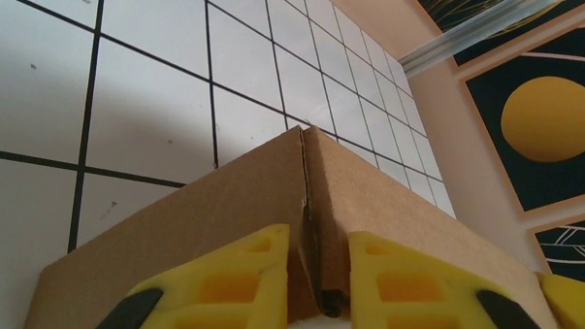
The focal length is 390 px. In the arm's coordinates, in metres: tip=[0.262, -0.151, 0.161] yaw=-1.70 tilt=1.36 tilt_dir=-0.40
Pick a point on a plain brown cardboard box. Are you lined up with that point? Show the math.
Plain brown cardboard box: at (301, 180)
Spot straight below the gripper: (314, 248)
Error right in the picture ≈ -0.005 m
Error up in the picture ≈ 0.017 m
Picture right, in the arm's axes = (cos(yaw), sin(yaw)) = (cos(-1.70), sin(-1.70)) = (-0.129, -0.992)
Picture up, in the arm's axes = (-sin(yaw), cos(yaw)) = (0.992, -0.129)
Move = error right × picture right + error up × picture up = -0.005 × (-0.129, -0.992) + 0.017 × (0.992, -0.129) = (0.018, 0.003) m
Goal = tip + move = (0.262, -0.151) + (0.018, 0.003) = (0.280, -0.148) m
Length of the move = √(0.018² + 0.003²) = 0.018 m
Lined up (within 0.02 m)? 0.018 < 0.02, so yes
